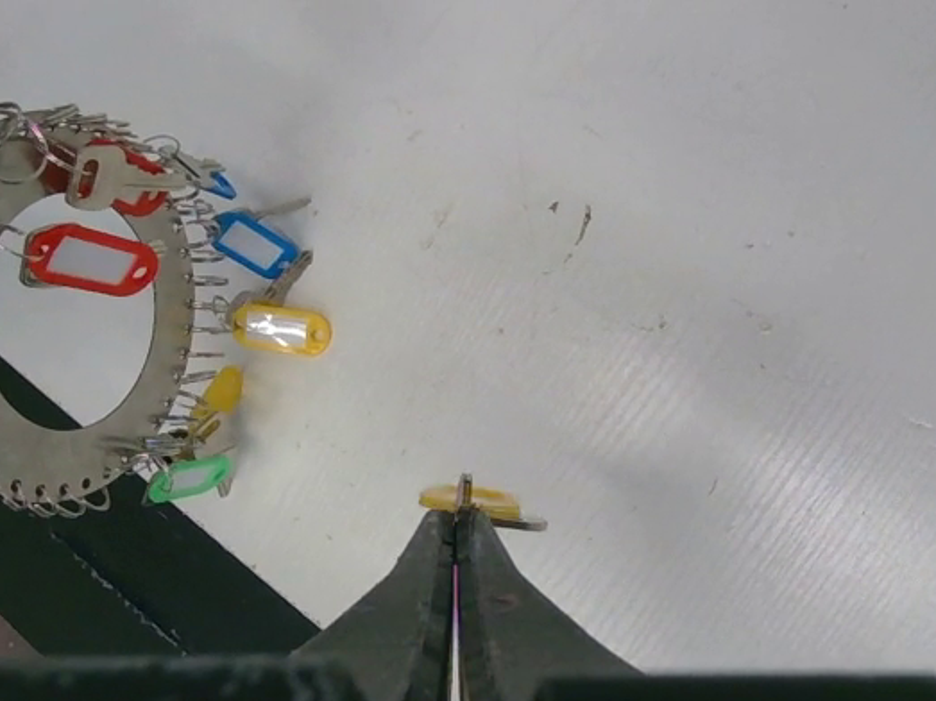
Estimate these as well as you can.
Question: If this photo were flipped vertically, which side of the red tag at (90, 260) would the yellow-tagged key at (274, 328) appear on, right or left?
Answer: right

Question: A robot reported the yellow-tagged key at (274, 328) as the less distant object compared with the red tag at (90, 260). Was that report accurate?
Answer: no

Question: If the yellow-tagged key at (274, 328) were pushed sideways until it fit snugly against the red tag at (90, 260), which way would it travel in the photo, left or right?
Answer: left

